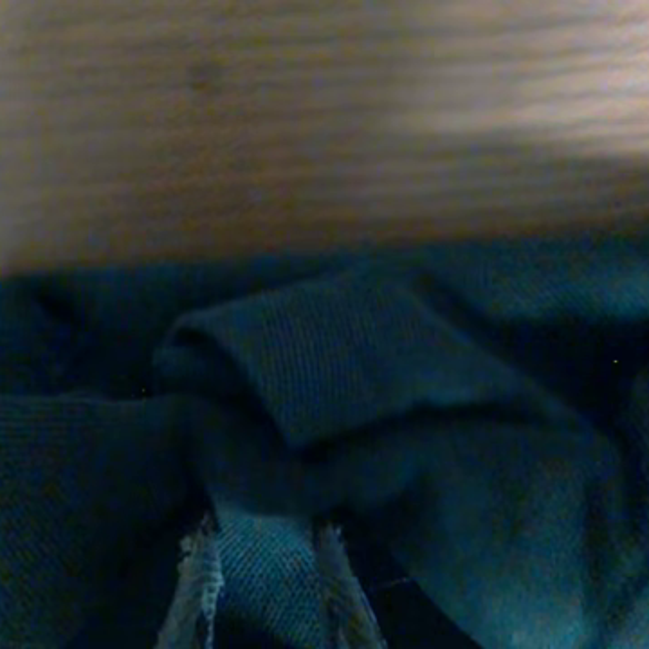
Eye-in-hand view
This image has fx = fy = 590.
- Gripper-view vertical move to the dark fabric at (480, 395): up
- end effector lateral offset to the dark fabric at (480, 395) (millimeters; count right as positive): +38
- jaw tips to the dark fabric at (480, 395) forward along the approach axis (millimeters): 15
